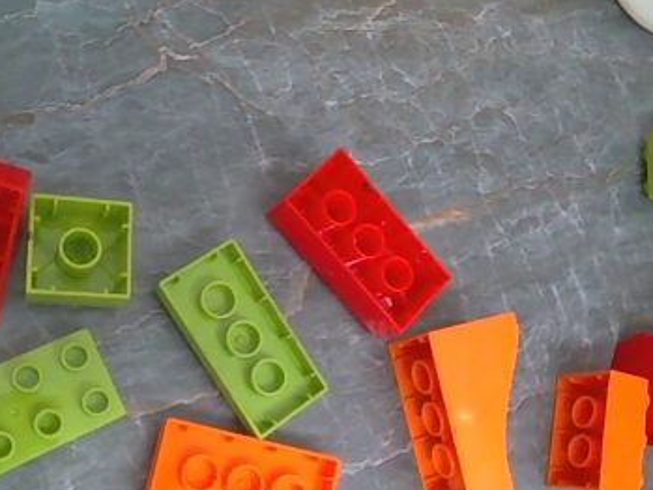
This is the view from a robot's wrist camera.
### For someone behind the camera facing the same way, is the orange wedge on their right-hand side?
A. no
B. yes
B. yes

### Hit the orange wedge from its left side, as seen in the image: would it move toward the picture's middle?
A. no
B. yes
A. no

